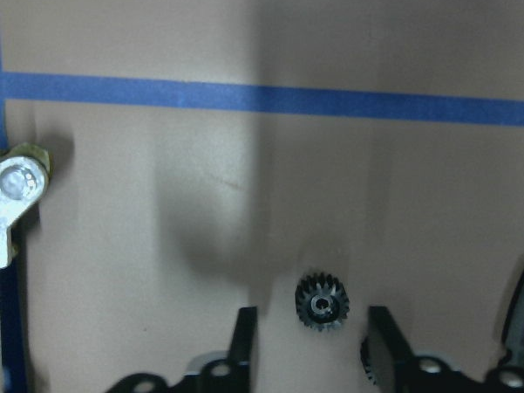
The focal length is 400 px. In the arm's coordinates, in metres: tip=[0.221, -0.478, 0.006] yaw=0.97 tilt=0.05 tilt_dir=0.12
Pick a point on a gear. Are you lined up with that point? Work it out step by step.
Gear: at (322, 301)
Going straight down, the gripper lands at: (310, 321)
Offset right in the picture: about 0.004 m
Offset up in the picture: about 0.008 m
Picture right, in the arm's axes = (cos(yaw), sin(yaw)) = (cos(0.97), sin(0.97)) = (0.565, 0.825)
Picture up, in the arm's axes = (-sin(yaw), cos(yaw)) = (-0.825, 0.565)
Move = offset right * picture right + offset up * picture up = 0.004 * (0.565, 0.825) + 0.008 * (-0.825, 0.565) = (-0.004, 0.008) m
New position = tip + move = (0.221, -0.478) + (-0.004, 0.008) = (0.217, -0.470) m
Distance to move = sqrt((-0.004)^2 + 0.008^2) = 0.009 m
Lined up (within 0.02 m)? 0.009 < 0.02, so yes
